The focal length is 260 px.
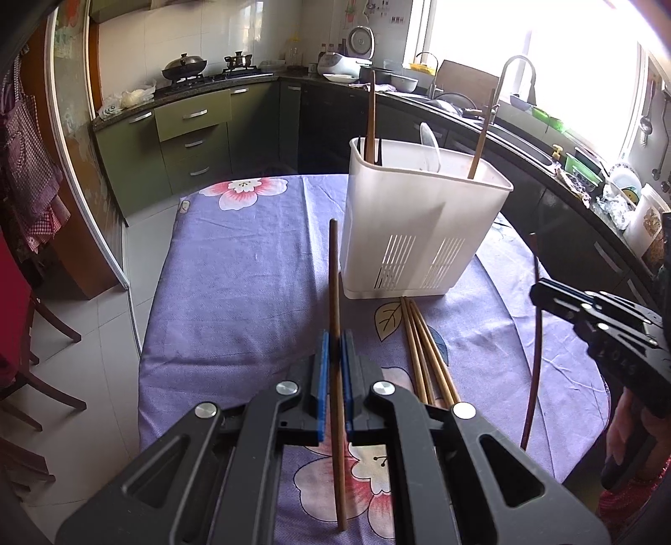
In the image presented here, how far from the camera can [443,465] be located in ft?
0.19

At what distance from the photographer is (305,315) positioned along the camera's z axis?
261 millimetres

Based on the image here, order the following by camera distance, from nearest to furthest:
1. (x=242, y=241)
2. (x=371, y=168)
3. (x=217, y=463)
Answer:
(x=217, y=463) < (x=371, y=168) < (x=242, y=241)

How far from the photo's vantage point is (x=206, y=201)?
0.39 metres

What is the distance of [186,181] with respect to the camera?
1489mm

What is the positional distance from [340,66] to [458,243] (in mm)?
1491

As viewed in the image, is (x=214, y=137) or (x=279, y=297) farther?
(x=214, y=137)

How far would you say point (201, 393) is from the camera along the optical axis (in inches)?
7.62

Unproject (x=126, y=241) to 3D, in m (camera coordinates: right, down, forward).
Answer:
(-1.347, -0.223, 1.279)

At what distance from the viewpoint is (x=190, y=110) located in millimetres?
1081

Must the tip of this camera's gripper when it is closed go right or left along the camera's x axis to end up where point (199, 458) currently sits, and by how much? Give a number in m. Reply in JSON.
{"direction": "left", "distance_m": 0.034}

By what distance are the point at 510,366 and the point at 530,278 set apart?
0.18 metres

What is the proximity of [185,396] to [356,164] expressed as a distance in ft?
0.80

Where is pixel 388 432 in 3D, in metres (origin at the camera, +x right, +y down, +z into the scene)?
(0.017, 0.048, 0.066)

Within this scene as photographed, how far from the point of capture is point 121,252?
111.9cm

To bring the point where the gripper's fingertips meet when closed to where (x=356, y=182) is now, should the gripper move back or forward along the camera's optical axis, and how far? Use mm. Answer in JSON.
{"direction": "forward", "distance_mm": 49}

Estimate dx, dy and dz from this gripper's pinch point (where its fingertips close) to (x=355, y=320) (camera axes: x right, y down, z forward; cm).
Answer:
(2.3, 1.2, 13.1)

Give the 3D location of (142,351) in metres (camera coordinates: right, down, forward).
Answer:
(-0.204, 0.082, 0.212)

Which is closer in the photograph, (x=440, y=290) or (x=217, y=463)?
(x=217, y=463)

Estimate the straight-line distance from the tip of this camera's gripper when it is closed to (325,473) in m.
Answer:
0.13

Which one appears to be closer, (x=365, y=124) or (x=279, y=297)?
(x=279, y=297)

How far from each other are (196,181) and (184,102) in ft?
2.02

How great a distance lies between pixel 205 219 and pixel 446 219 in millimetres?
332

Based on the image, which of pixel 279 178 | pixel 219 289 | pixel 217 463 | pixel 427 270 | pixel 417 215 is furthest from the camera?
pixel 279 178

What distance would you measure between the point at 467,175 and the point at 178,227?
15.65 inches

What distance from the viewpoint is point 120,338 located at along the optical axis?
0.88 meters

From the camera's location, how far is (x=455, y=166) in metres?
0.21
